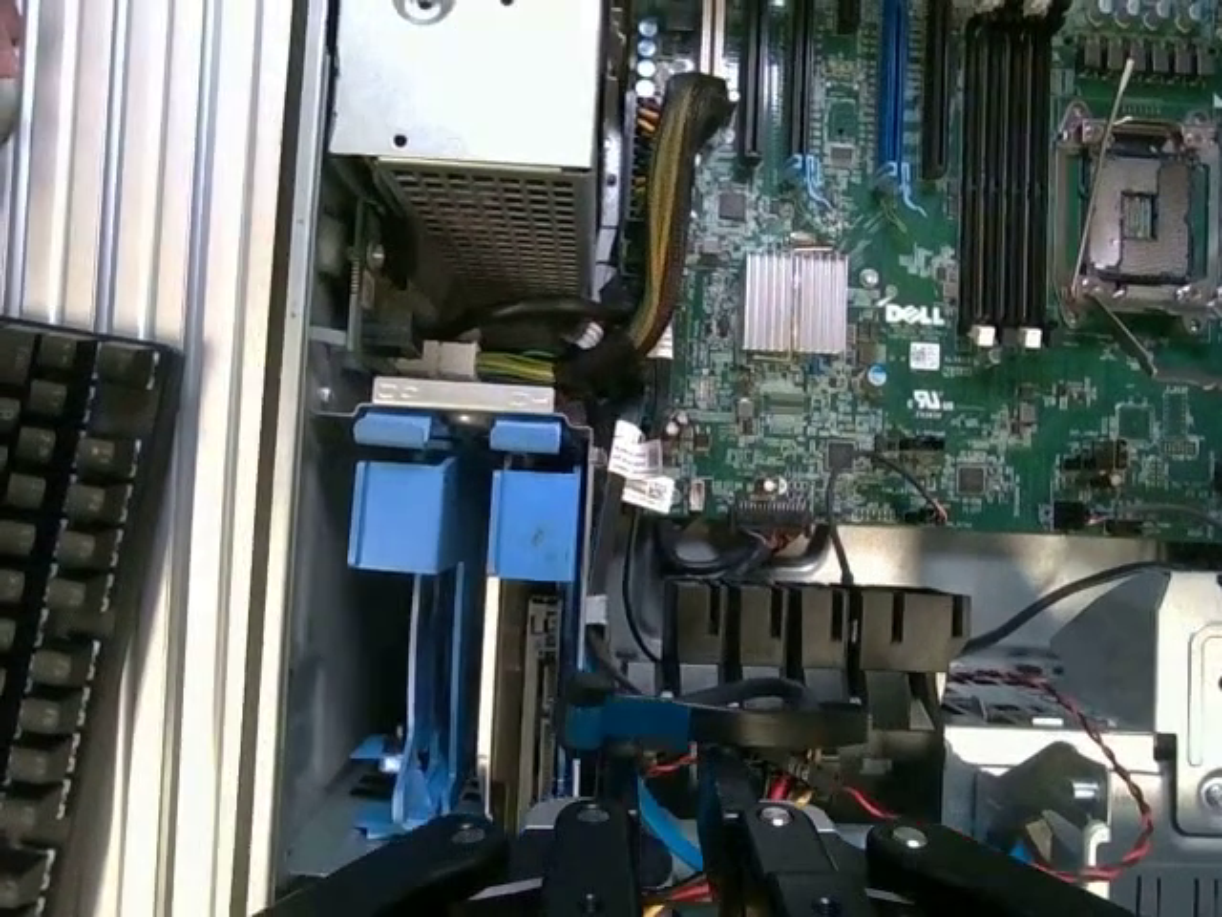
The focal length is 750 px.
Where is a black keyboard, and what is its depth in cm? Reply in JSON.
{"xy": [86, 400], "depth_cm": 30.2}
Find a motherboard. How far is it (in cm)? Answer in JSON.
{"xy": [951, 258], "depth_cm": 32.4}
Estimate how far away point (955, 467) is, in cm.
32.1
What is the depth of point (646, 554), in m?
0.319
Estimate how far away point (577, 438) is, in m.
0.184
